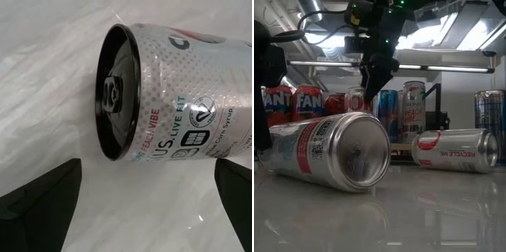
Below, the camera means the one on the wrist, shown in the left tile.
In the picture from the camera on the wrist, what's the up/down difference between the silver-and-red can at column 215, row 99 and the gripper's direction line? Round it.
up 0.04 m
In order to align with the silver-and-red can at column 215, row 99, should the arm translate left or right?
right
